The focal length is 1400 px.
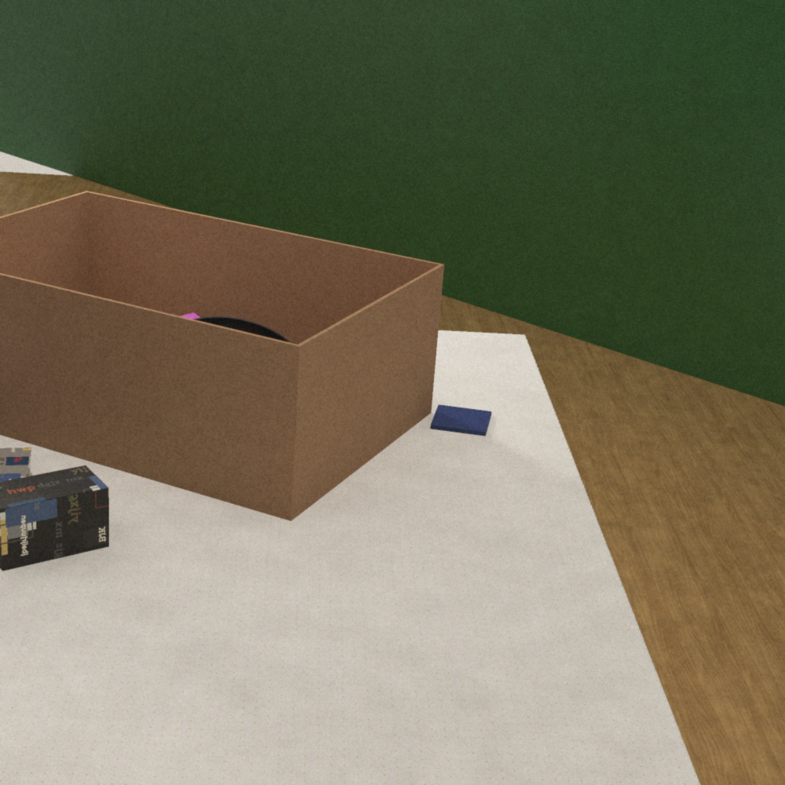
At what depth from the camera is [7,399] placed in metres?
1.79

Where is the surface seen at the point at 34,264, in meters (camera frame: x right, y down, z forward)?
(-0.527, -0.188, 2.054)

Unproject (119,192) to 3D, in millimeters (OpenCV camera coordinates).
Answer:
(-1210, -886, 6194)

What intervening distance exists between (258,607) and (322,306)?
0.65 m

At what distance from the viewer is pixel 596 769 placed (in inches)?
49.12

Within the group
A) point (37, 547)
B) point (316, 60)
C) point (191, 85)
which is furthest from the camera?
point (191, 85)

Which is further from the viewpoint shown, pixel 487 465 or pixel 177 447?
pixel 487 465

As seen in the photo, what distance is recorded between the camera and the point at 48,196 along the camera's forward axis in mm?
6047

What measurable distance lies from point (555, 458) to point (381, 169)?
345.9 centimetres

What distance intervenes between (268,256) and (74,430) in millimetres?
422

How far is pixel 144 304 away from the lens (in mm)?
2148

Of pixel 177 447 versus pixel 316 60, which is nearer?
pixel 177 447

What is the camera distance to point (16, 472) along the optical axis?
163.9 centimetres

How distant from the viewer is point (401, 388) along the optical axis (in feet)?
6.12

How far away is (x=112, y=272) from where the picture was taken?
7.074ft

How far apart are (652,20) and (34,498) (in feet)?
10.88

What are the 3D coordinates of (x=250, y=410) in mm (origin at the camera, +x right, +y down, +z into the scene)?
(-165, 21, 1625)

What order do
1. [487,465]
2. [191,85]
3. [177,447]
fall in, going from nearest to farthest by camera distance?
[177,447], [487,465], [191,85]

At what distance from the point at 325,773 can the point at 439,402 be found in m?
0.88

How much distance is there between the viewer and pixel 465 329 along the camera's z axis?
4.81m

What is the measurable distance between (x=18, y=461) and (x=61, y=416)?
0.11 m

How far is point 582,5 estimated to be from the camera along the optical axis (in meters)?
4.47
